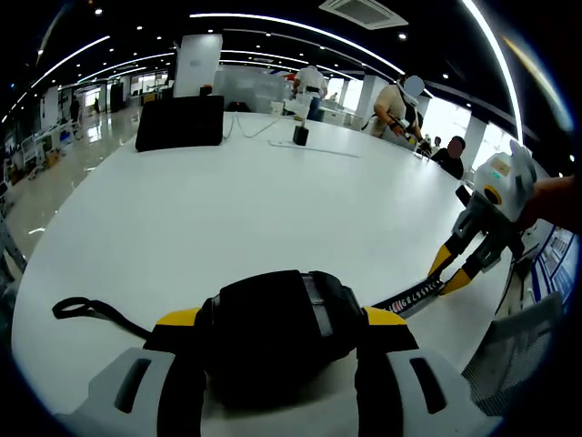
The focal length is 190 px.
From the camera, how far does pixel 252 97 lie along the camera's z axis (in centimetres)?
101.1

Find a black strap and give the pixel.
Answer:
(86,310)

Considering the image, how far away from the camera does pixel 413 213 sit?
363 millimetres

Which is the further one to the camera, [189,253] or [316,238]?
[316,238]

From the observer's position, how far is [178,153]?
37.4 centimetres

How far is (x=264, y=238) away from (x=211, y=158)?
0.251 meters

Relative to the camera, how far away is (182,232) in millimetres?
202

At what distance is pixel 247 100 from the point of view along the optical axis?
1010 millimetres

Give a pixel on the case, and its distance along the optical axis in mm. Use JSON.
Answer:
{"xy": [277, 341], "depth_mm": 61}

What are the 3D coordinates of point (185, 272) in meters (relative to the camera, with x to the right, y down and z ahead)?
(-0.097, 0.050, 0.164)

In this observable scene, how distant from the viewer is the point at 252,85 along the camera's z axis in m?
0.974

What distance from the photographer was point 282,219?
0.835 feet

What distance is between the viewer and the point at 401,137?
4.324 ft

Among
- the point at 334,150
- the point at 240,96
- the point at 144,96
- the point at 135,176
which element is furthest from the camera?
the point at 144,96

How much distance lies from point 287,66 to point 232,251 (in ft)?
21.991

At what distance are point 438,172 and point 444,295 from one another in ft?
4.189

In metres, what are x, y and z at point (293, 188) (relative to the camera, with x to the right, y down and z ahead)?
(0.012, -0.058, 0.331)

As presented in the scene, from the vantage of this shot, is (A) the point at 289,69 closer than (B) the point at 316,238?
No

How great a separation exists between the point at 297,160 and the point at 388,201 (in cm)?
23.1
